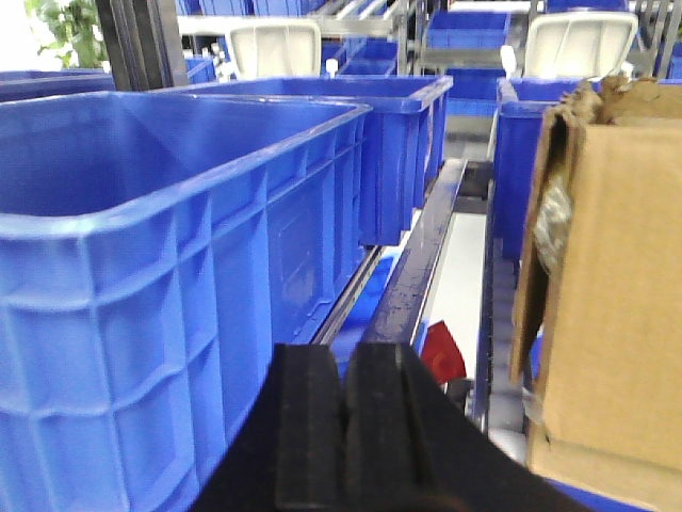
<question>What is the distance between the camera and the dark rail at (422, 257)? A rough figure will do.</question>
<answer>526 mm</answer>
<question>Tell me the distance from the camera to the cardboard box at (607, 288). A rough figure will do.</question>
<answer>232 mm</answer>
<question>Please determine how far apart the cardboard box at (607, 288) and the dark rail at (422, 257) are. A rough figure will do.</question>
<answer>295 mm</answer>
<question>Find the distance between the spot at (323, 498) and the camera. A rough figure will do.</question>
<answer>68 mm</answer>
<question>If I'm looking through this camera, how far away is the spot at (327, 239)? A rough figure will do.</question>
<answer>440 mm</answer>
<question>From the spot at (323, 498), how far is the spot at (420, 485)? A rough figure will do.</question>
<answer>13 mm</answer>
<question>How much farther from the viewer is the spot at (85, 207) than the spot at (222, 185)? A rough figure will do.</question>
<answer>340 mm</answer>
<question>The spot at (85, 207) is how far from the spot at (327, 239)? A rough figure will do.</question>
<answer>310 mm</answer>
